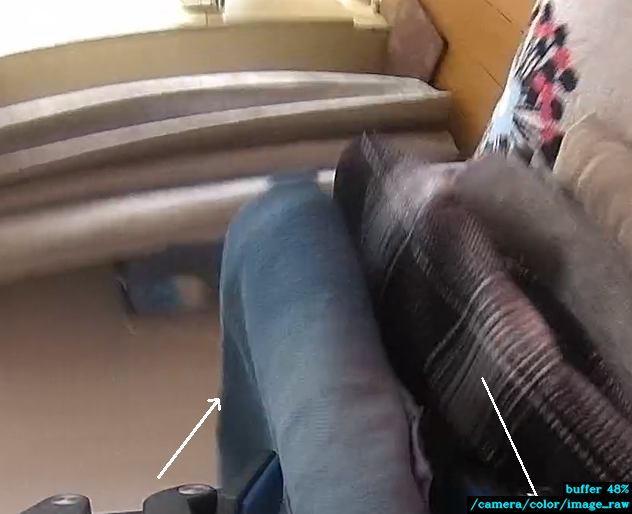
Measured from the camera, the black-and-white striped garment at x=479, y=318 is 0.116 meters away.
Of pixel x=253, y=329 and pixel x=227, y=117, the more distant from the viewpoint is pixel x=227, y=117.
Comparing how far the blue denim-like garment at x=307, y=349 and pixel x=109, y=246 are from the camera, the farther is pixel x=109, y=246.
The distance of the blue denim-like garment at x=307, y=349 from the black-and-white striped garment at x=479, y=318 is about 0.042 meters.
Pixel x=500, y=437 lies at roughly 0.098 meters from the camera.
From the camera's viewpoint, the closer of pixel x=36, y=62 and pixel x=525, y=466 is pixel x=525, y=466.
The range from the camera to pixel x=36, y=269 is 1.055 meters.
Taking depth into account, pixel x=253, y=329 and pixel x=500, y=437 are 0.077 meters apart.
